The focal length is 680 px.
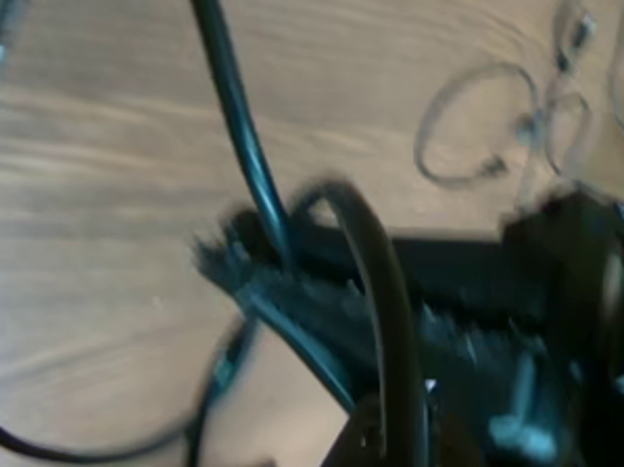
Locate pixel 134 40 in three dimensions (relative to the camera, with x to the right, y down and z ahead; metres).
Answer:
(-0.089, -0.099, 0.356)

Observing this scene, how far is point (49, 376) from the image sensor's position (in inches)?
17.66

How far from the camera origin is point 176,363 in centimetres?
52.6

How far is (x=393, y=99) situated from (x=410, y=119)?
0.118ft

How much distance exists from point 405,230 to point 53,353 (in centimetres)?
33.1

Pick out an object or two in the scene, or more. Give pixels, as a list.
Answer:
- cord (216, 63)

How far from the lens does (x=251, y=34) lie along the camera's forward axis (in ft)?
1.319

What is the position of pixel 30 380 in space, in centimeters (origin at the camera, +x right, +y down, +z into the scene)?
(-16.5, 8.7, 44.0)

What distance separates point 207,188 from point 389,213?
0.214m

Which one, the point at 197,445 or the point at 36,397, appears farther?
the point at 197,445

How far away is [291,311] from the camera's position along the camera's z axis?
6.53 inches

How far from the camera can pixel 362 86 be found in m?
0.492

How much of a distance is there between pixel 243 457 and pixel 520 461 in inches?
21.74

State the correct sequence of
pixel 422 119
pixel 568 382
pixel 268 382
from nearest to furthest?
pixel 568 382, pixel 422 119, pixel 268 382

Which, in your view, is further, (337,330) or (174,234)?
(174,234)

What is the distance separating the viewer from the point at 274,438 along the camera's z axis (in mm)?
693

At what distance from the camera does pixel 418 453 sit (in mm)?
75

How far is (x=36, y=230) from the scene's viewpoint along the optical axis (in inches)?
15.10
